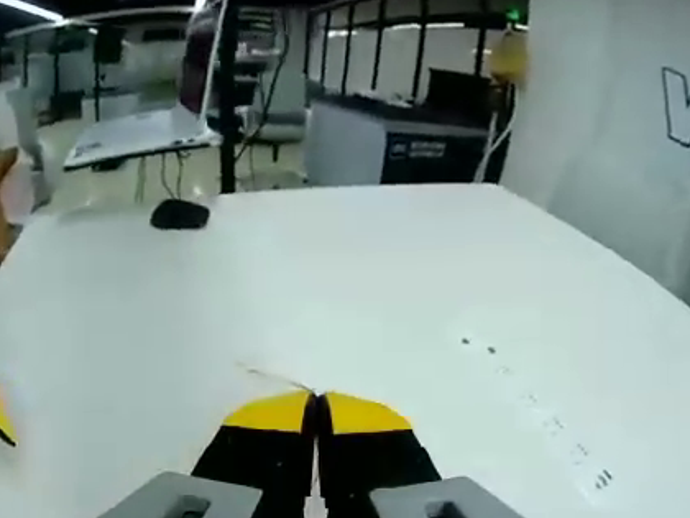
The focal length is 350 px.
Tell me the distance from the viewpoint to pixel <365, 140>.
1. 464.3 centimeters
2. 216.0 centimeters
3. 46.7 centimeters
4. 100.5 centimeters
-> 2.
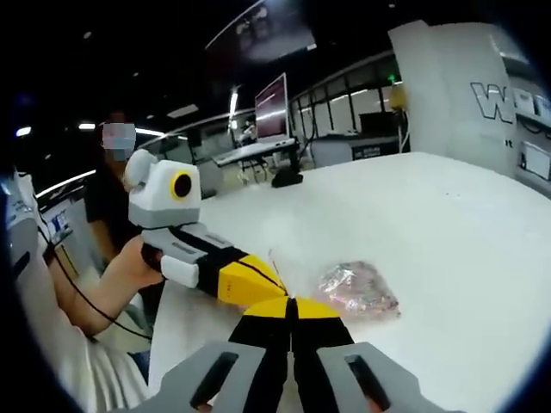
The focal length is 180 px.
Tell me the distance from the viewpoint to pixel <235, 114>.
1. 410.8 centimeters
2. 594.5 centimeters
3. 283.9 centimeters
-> 1.
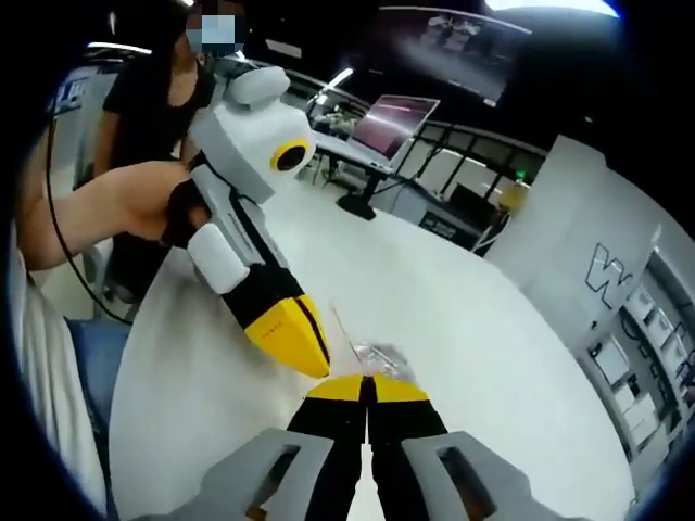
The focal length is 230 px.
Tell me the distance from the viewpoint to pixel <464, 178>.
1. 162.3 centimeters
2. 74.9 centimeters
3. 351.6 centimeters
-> 3.
